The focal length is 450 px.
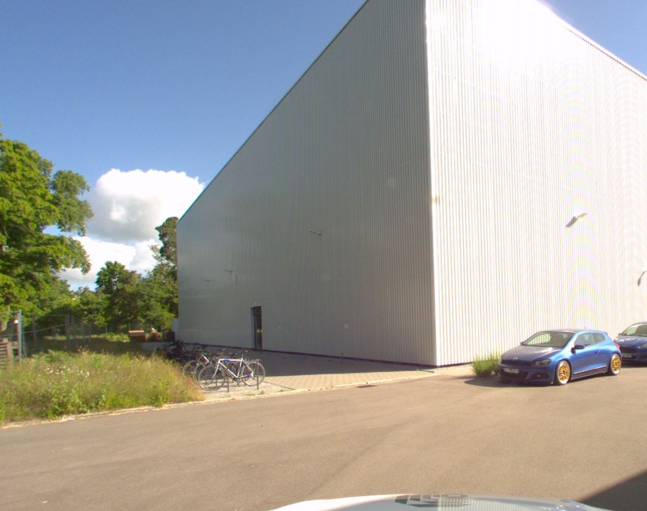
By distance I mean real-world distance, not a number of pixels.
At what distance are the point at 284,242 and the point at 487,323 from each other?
47.7 feet

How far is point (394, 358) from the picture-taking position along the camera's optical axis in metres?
16.3

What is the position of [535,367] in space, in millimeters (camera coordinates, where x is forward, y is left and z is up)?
(9654, -5031, -2585)

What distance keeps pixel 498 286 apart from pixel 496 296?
1.36ft

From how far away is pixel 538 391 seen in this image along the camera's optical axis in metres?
8.94

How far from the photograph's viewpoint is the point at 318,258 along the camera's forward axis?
74.7ft

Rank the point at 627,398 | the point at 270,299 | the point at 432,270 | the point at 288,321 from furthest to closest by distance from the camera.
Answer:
the point at 270,299 → the point at 288,321 → the point at 432,270 → the point at 627,398

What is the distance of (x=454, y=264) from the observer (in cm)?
1497

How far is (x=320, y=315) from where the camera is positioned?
22.4 m

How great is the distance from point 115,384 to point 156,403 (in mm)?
856

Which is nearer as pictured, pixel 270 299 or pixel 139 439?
pixel 139 439

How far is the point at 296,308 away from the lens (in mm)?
25121

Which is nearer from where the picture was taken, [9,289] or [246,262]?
[246,262]

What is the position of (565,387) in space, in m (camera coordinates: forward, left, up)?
(9.35, -5.70, -3.02)

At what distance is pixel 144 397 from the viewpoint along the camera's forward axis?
10.2m

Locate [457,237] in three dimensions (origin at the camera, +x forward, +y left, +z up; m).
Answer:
(15.19, -4.70, 0.66)

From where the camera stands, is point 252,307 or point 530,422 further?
point 252,307

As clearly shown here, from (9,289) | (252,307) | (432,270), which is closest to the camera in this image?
(432,270)

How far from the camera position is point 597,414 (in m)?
6.45

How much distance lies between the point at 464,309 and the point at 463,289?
718 mm

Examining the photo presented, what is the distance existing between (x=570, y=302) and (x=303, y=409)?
14.3 metres

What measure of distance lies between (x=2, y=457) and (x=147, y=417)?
9.14 feet

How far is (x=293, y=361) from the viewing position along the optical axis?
70.9 ft
